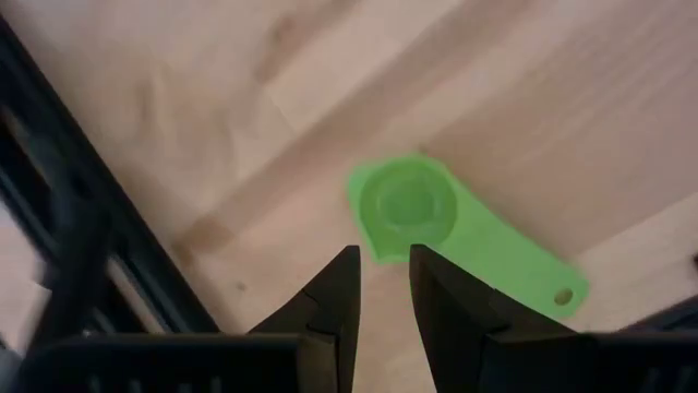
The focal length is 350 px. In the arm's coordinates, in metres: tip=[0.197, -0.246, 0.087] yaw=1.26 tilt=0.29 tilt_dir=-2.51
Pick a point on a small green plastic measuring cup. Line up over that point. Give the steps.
Small green plastic measuring cup: at (416, 207)
Going straight down, the gripper lands at: (409, 204)
Error right in the image ~ 0.004 m
Error up in the image ~ -0.002 m
Image right, in the arm's axes = (cos(yaw), sin(yaw)) = (cos(1.26), sin(1.26)) = (0.306, 0.952)
Image up, in the arm's axes = (-sin(yaw), cos(yaw)) = (-0.952, 0.306)
Move = error right * image right + error up * image up = 0.004 * (0.306, 0.952) + (-0.002) * (-0.952, 0.306) = (0.003, 0.003) m
Target = tip + move = (0.197, -0.246) + (0.003, 0.003) = (0.200, -0.243) m
Distance to move = sqrt(0.003**2 + 0.003**2) = 0.004 m
Already lined up (within 0.02 m)? 0.004 < 0.02, so yes
